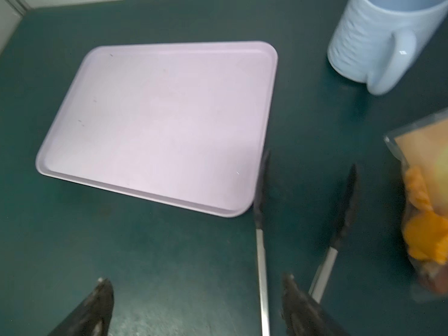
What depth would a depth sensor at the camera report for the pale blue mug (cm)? 23.0
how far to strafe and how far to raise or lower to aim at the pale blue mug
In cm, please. right: 21.1, up: 12.3
